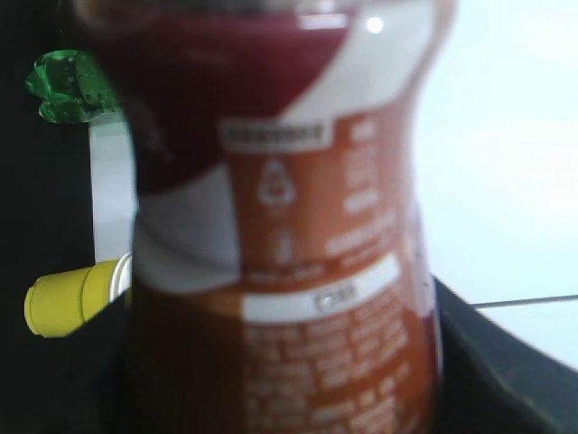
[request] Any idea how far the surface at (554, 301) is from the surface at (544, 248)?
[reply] 0.043 m
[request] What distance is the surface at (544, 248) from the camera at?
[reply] 0.351 m
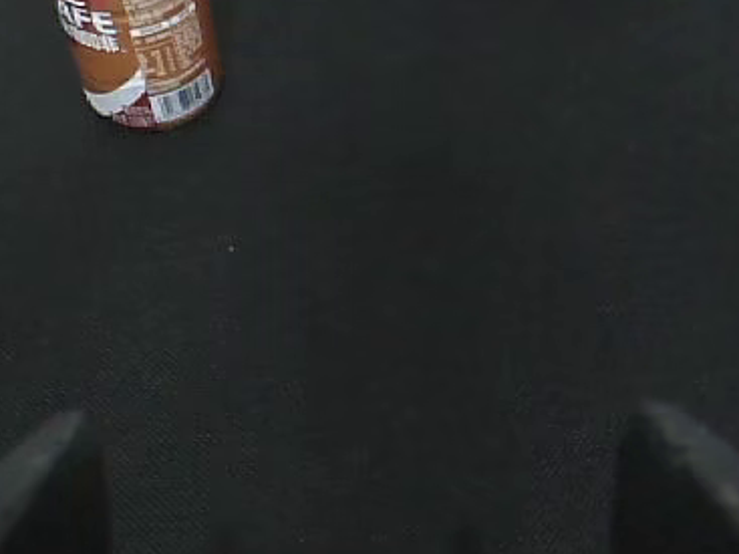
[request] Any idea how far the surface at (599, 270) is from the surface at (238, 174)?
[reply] 0.114 m
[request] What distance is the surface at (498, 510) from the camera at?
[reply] 0.237 m
